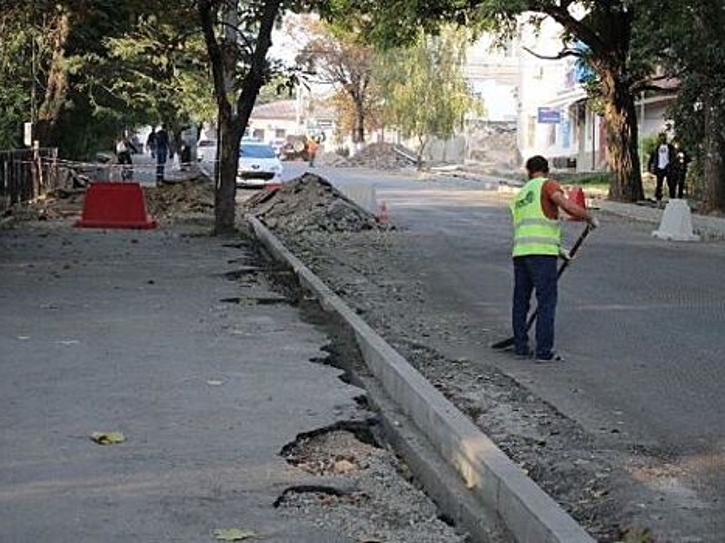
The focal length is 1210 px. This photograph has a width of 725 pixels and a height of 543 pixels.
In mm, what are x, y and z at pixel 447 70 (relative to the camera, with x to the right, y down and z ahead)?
(4719, -11126, 67045)

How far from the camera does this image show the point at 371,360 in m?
9.03

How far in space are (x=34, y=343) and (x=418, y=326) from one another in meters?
3.47

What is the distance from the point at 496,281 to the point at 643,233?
914 centimetres

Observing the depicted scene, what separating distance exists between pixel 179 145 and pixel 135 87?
20.9m

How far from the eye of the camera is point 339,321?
36.3ft

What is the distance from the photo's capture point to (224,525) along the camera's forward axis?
5.29 m

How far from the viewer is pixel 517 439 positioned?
6824mm

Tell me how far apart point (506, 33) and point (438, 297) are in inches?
792

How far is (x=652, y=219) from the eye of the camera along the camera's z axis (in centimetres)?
2643

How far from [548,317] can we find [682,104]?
69.0 ft

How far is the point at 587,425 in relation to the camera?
720 cm

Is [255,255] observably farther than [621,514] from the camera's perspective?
Yes

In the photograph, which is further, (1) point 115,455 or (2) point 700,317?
(2) point 700,317

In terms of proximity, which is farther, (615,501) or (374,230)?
(374,230)

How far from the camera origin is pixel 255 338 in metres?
10.3

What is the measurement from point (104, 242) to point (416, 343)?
410 inches

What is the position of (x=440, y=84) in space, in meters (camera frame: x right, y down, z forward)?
(4.26, -10.29, 66.59)

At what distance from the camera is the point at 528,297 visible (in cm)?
948

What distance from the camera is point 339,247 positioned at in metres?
19.2

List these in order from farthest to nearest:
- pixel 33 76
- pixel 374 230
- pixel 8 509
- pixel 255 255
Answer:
pixel 33 76, pixel 374 230, pixel 255 255, pixel 8 509

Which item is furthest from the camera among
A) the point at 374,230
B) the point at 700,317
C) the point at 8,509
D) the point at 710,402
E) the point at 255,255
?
the point at 374,230

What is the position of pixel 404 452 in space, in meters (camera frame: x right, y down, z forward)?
(0.24, 1.02, 6.81)
